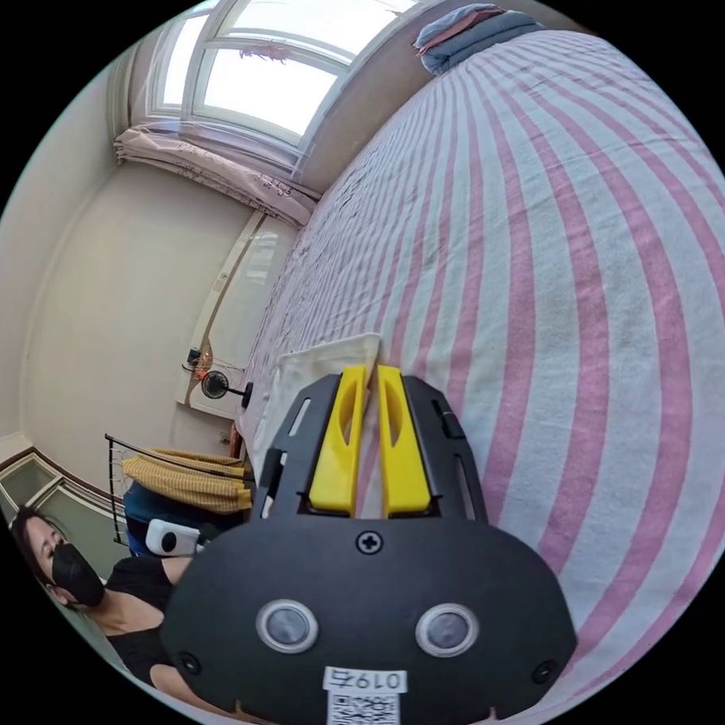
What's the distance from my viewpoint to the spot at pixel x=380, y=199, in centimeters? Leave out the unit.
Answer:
47.8
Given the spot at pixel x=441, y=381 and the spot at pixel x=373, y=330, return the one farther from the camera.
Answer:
spot at pixel x=373, y=330
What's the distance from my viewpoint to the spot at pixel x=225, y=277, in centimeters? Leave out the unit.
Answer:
212.7
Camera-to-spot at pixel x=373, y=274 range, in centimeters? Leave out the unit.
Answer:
35.3
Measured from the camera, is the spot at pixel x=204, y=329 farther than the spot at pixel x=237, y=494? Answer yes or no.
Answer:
Yes.
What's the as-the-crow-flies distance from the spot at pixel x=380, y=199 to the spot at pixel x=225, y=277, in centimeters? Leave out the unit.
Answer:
233.5
